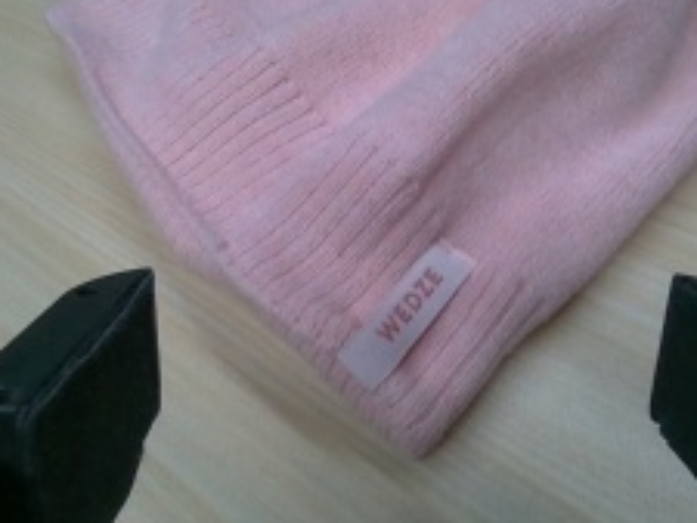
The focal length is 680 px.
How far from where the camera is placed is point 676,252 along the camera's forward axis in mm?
160

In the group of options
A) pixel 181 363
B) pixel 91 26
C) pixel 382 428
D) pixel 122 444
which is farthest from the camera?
pixel 91 26

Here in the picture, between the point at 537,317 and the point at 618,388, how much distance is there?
0.072 ft

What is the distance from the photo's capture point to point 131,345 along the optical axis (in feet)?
0.273

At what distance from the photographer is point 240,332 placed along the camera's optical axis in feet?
0.544

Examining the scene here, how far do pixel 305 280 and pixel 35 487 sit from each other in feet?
0.279

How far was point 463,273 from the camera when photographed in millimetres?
148

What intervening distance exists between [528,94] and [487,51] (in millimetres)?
14

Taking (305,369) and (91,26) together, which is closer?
(305,369)

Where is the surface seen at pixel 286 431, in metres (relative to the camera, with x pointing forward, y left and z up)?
(0.149, 0.014, -0.038)

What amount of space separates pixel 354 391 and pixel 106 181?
111 mm

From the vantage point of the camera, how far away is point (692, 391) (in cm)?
8.8

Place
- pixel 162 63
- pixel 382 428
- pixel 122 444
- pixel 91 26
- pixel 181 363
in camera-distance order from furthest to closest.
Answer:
pixel 91 26 > pixel 162 63 > pixel 181 363 > pixel 382 428 > pixel 122 444

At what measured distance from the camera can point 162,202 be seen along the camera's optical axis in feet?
0.529

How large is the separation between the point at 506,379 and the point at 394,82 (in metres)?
0.078

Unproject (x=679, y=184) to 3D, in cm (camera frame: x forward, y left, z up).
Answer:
(17.1, -8.4, 2.0)

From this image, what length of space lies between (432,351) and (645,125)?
8.2 cm

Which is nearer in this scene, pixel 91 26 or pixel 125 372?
pixel 125 372

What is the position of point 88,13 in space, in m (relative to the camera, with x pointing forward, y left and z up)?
(0.223, 0.087, 0.083)

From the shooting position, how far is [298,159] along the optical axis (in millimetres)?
164

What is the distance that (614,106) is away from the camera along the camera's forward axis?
0.547 feet

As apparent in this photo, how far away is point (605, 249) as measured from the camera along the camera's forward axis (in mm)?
156

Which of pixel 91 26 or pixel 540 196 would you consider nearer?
pixel 540 196
